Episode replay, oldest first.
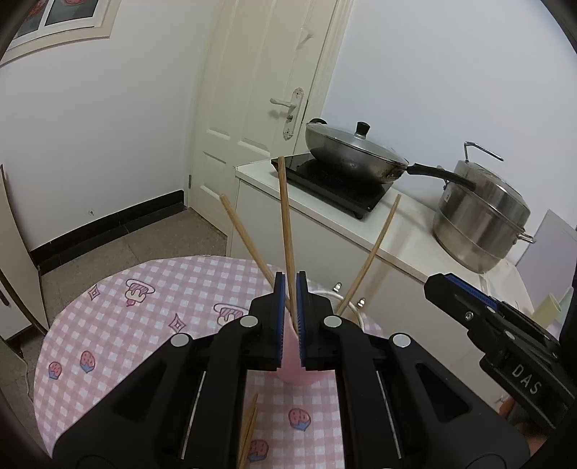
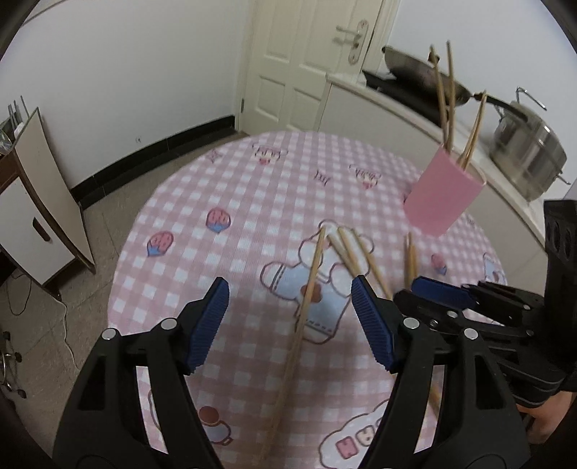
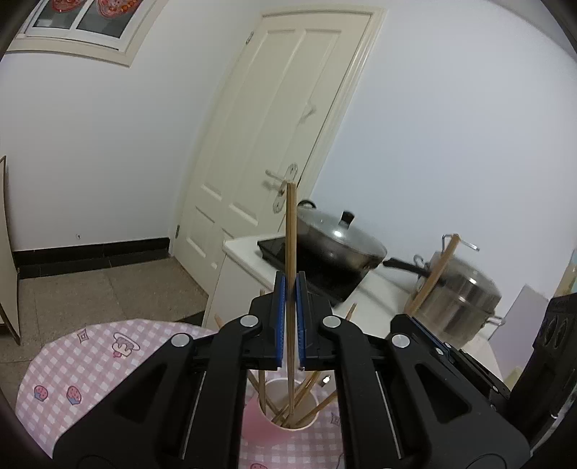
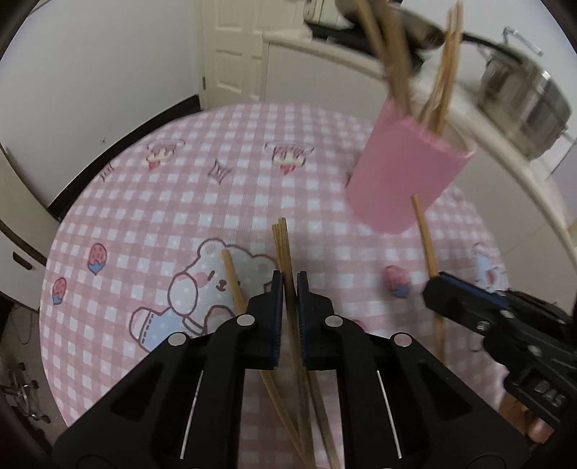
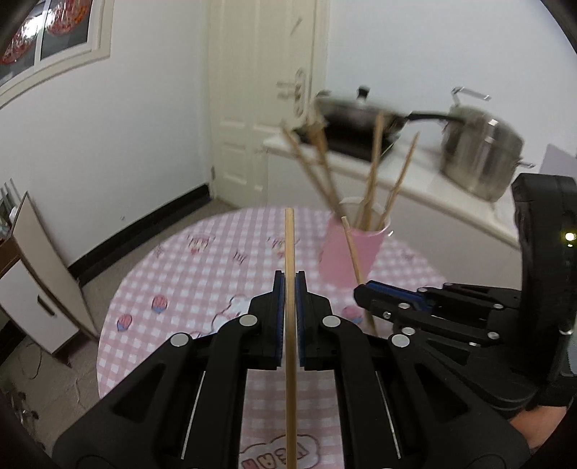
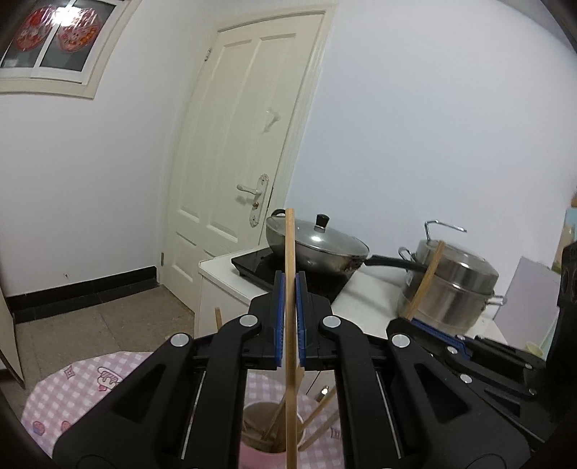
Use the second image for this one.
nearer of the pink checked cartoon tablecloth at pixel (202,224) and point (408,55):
the pink checked cartoon tablecloth at pixel (202,224)
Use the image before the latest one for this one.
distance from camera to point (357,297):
157 mm
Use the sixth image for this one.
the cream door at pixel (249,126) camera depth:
1036 mm
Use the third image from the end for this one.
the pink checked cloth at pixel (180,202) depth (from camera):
190 mm
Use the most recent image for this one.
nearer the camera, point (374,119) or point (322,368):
point (322,368)
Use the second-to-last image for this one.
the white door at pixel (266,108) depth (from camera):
1127 mm
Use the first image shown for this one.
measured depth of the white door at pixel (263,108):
1006 mm
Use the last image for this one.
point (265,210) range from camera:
1013 mm
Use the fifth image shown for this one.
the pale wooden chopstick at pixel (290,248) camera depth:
133 mm
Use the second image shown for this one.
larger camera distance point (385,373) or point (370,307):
point (385,373)
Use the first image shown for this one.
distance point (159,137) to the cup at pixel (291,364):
1537 mm
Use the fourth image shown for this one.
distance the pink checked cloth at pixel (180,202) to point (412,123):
198 mm
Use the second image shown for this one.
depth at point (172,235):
201 mm
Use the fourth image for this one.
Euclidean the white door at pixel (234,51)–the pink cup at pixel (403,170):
1302 mm
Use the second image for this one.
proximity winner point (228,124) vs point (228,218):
point (228,218)
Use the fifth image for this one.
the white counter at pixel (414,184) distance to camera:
477 mm
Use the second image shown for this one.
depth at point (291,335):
164 mm
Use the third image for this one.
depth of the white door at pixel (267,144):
1107 mm
